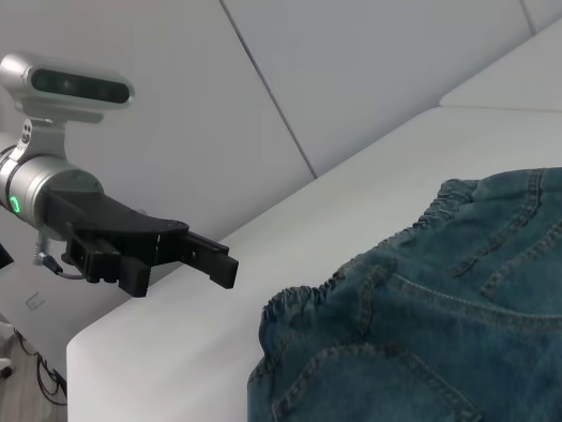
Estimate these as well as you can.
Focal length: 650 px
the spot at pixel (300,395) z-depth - 44.7 centimeters.
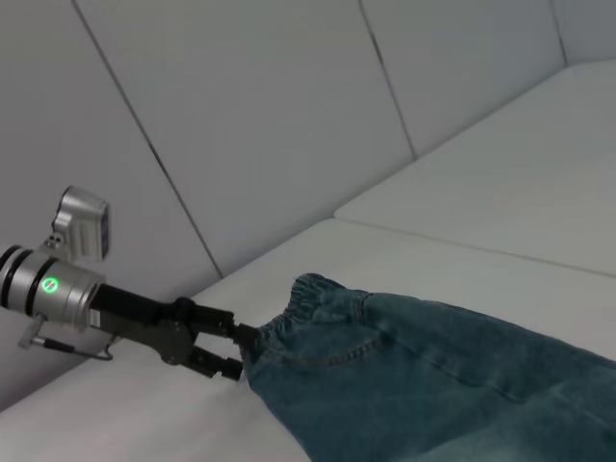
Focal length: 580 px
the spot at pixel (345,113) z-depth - 91.7 centimeters.
